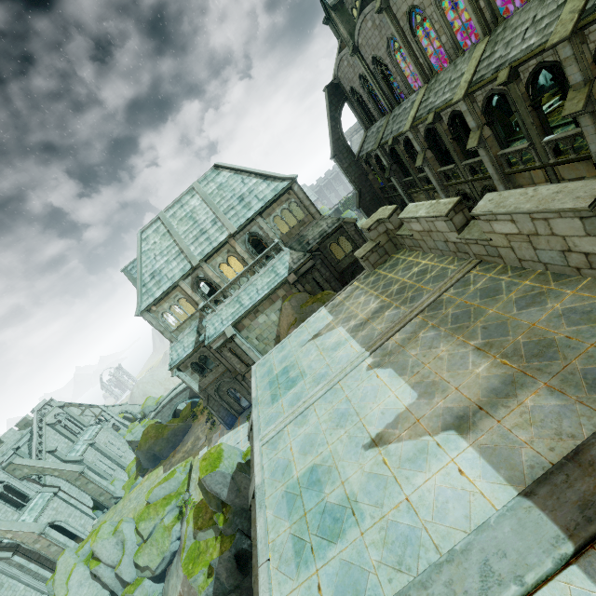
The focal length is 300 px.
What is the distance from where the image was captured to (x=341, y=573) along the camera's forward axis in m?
4.78

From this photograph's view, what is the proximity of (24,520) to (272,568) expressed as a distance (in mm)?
40722

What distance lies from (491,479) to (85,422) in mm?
55231

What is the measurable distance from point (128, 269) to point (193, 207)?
13.9 m

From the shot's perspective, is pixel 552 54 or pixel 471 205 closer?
pixel 552 54

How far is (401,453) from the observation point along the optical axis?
566 centimetres

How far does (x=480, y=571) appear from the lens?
3732mm

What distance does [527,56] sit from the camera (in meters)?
13.8

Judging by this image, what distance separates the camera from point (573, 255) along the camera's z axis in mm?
5812

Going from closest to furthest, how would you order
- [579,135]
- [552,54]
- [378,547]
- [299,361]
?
[378,547], [299,361], [552,54], [579,135]

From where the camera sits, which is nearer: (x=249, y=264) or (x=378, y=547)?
(x=378, y=547)

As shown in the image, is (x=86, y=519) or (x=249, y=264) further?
(x=86, y=519)

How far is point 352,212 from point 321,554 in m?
65.2

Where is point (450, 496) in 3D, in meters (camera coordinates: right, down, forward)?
(2.34, 3.06, 4.58)

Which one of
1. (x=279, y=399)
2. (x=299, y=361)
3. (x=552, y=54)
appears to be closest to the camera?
(x=279, y=399)

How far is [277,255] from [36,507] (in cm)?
3718

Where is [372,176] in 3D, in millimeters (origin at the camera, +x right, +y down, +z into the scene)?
(8726, -14324, 35125)

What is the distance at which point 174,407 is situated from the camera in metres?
51.4

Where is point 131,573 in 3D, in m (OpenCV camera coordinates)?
(-14.71, 24.36, 26.38)

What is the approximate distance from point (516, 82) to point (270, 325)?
71.8 ft

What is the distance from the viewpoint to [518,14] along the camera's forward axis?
15141mm

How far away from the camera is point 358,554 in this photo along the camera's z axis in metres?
4.81

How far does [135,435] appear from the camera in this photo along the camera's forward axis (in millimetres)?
48781
